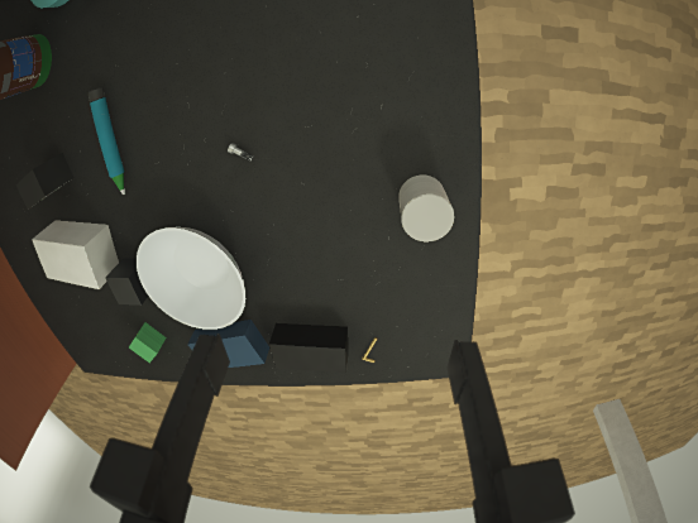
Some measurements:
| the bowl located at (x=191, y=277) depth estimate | 36.6 cm |
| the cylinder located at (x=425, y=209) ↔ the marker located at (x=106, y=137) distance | 30.9 cm |
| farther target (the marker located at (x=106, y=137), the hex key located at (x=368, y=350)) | The hex key |
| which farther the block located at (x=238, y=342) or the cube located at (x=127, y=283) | The block |
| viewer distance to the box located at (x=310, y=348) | 36.6 cm |
